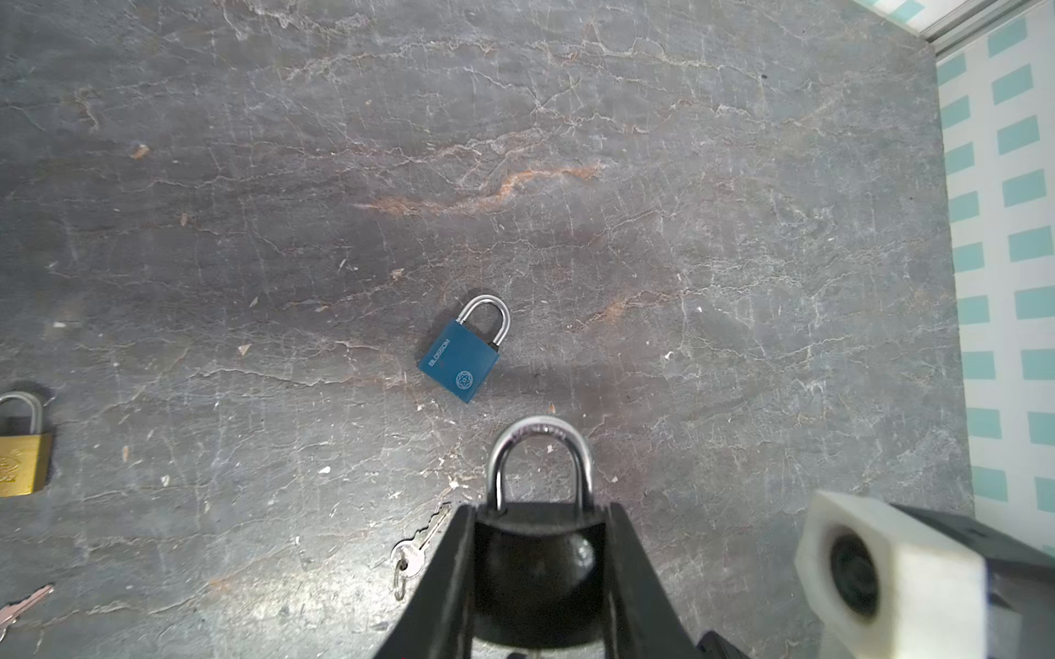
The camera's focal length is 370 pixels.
**Does `assert z(the blue padlock) <= z(the silver shackle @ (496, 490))` pass, with z the distance along the camera's optical axis?**
no

**With fake shallow focus locked on the nearest part of the scene, which of the silver shackle or the blue padlock would look softer?**
the blue padlock

